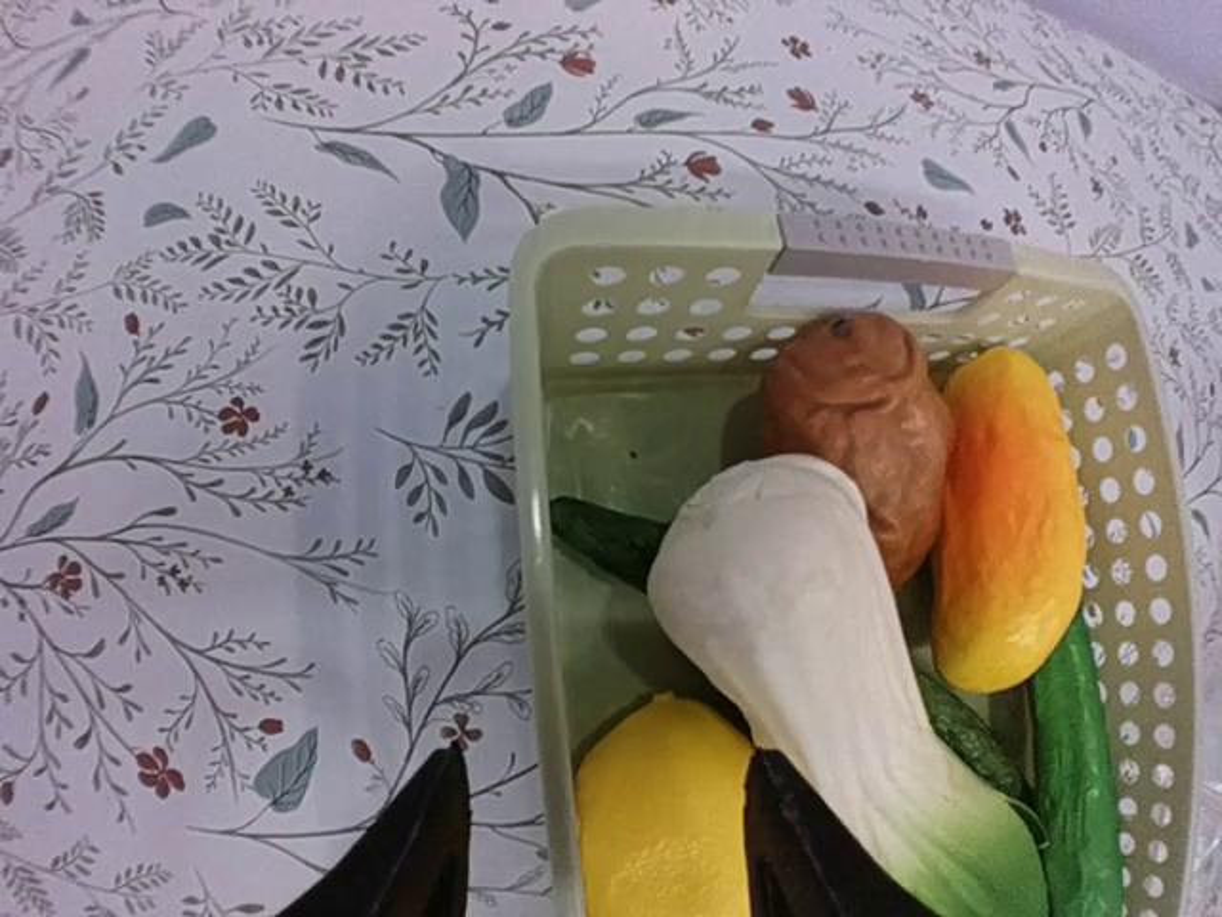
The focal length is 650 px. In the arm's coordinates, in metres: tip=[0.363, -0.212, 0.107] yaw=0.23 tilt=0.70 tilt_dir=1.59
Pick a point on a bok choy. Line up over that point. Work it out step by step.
Bok choy: at (800, 614)
Going straight down, the gripper lands at: (583, 743)
Offset right in the picture: about 0.044 m
Offset up in the picture: about 0.026 m
Picture right, in the arm's axes = (cos(yaw), sin(yaw)) = (cos(0.23), sin(0.23)) = (0.974, 0.228)
Picture up, in the arm's axes = (-sin(yaw), cos(yaw)) = (-0.228, 0.974)
Move = offset right * picture right + offset up * picture up = 0.044 * (0.974, 0.228) + 0.026 * (-0.228, 0.974) = (0.037, 0.035) m
Target = tip + move = (0.363, -0.212) + (0.037, 0.035) = (0.400, -0.177) m
Distance to move = sqrt(0.037^2 + 0.035^2) = 0.051 m
Lined up before moving (within 0.02 m)? 0.051 >= 0.02, so no
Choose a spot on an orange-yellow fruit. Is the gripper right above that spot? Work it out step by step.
Orange-yellow fruit: at (1011, 516)
Going straight down, the gripper lands at: (583, 743)
Offset right in the picture: about 0.133 m
Offset up in the picture: about 0.049 m
Picture right, in the arm's axes = (cos(yaw), sin(yaw)) = (cos(0.23), sin(0.23)) = (0.974, 0.228)
Picture up, in the arm's axes = (-sin(yaw), cos(yaw)) = (-0.228, 0.974)
Move = offset right * picture right + offset up * picture up = 0.133 * (0.974, 0.228) + 0.049 * (-0.228, 0.974) = (0.118, 0.078) m
Target = tip + move = (0.363, -0.212) + (0.118, 0.078) = (0.481, -0.134) m
Distance to move = sqrt(0.118^2 + 0.078^2) = 0.141 m
Lined up (within 0.02 m)? 0.141 >= 0.02, so no
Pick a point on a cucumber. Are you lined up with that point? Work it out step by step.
Cucumber: at (1079, 765)
Going straight down, the gripper lands at: (583, 743)
Offset right in the picture: about 0.177 m
Offset up in the picture: about -0.039 m
Picture right, in the arm's axes = (cos(yaw), sin(yaw)) = (cos(0.23), sin(0.23)) = (0.974, 0.228)
Picture up, in the arm's axes = (-sin(yaw), cos(yaw)) = (-0.228, 0.974)
Move = offset right * picture right + offset up * picture up = 0.177 * (0.974, 0.228) + (-0.039) * (-0.228, 0.974) = (0.181, 0.002) m
Target = tip + move = (0.363, -0.212) + (0.181, 0.002) = (0.544, -0.210) m
Distance to move = sqrt(0.181^2 + 0.002^2) = 0.181 m
Lined up (within 0.02 m)? 0.181 >= 0.02, so no
